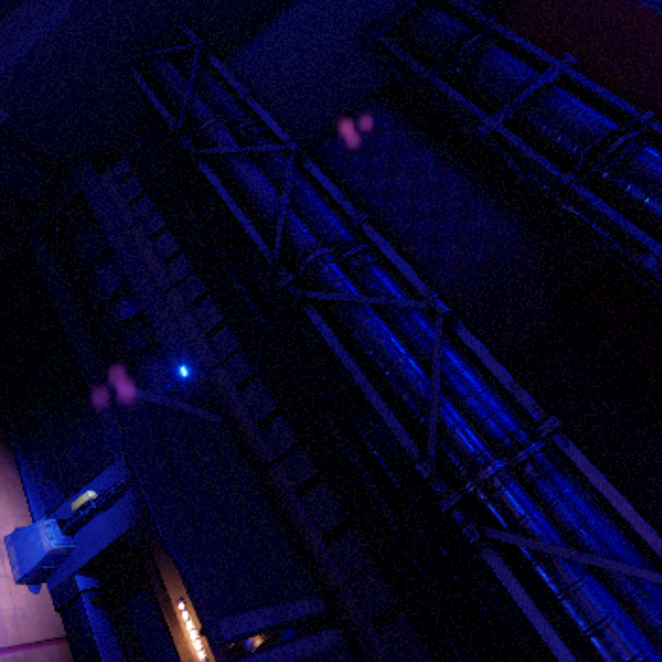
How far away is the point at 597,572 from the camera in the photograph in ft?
33.8

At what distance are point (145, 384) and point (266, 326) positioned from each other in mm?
3453

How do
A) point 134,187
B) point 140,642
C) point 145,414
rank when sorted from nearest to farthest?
point 145,414 < point 140,642 < point 134,187

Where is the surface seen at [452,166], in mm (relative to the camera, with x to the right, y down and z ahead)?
(3357, -4775, 17139)

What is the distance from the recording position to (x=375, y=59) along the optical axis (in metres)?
18.3

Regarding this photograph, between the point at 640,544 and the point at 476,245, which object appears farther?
the point at 476,245

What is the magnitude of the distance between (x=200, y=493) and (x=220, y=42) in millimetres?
13872

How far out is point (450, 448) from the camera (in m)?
10.5

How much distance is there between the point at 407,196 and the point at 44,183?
11.1m

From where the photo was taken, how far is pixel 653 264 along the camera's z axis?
1346cm

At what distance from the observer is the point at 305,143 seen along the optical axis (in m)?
18.9

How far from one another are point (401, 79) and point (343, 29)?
241 cm

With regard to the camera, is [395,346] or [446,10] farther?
[446,10]

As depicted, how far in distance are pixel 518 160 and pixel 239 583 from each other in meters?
12.4

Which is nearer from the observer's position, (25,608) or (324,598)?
(324,598)

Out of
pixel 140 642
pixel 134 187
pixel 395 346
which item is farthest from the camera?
pixel 134 187

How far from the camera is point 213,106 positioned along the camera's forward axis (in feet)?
51.6

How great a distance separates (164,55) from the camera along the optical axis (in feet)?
52.5

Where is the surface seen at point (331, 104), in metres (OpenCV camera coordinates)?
(-0.01, -7.32, 18.54)

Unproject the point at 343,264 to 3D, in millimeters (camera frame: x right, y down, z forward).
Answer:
(200, -1521, 13021)

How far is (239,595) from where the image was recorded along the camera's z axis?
893 cm

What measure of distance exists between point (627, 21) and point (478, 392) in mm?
12870

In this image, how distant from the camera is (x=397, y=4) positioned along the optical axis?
17783 mm
